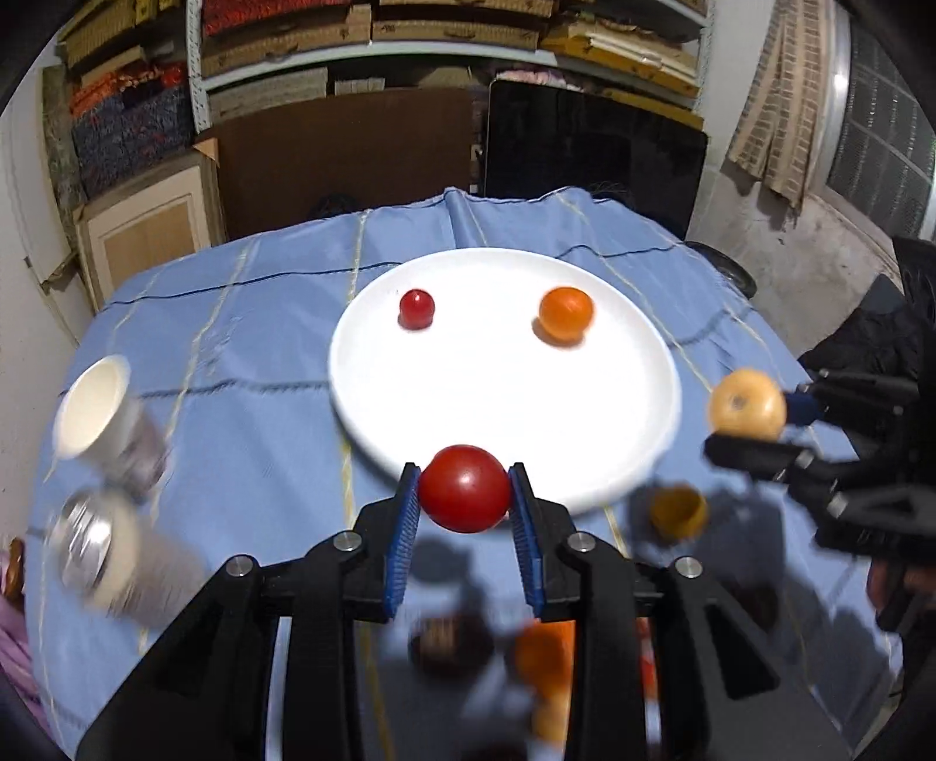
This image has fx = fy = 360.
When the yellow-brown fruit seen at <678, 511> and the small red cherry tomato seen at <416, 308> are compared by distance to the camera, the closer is the yellow-brown fruit.
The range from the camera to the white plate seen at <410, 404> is 24.3 cm.
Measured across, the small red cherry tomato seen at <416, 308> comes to 2.8 cm.
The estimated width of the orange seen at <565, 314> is 4.3 cm.
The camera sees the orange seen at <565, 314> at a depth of 26.8 cm.
